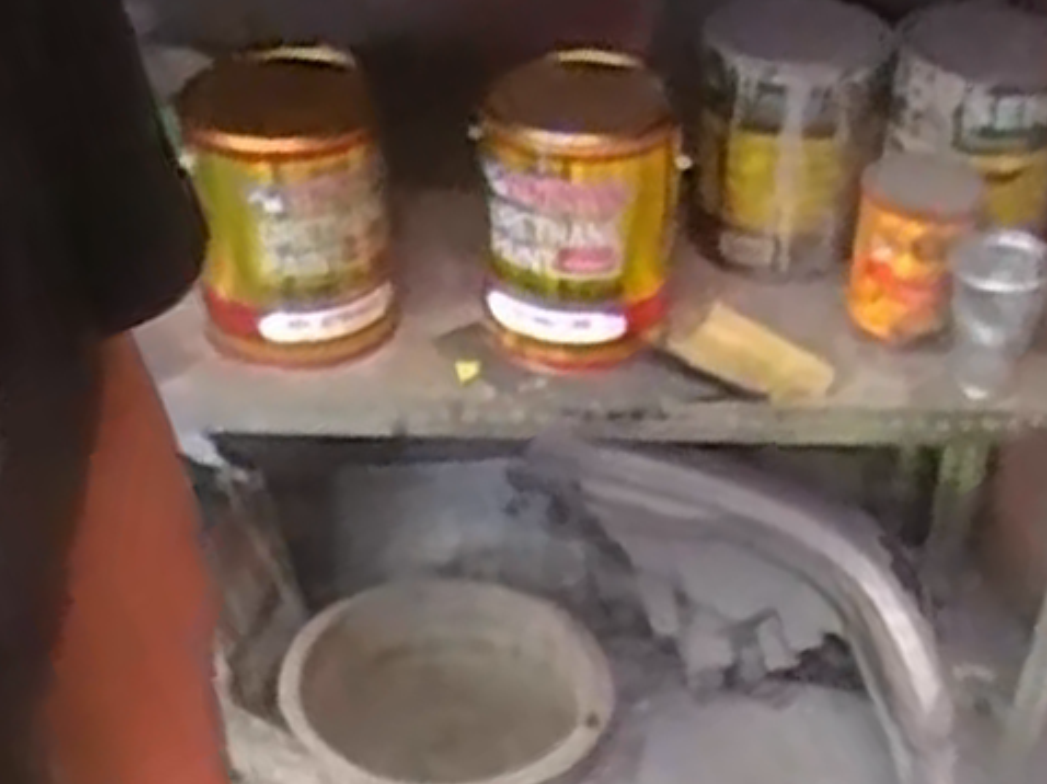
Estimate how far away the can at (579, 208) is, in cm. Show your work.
Edge pixels: (572, 48), (596, 367)
Real size ~ 25.7 cm
Size in the image = sqrt((596 - 572)**2 + (367 - 48)**2) = 320 px
Focal length ~ 1690 px
Depth = focal length * real size / size in the image = 1690 * 25.7 / 320 = 135.7 cm
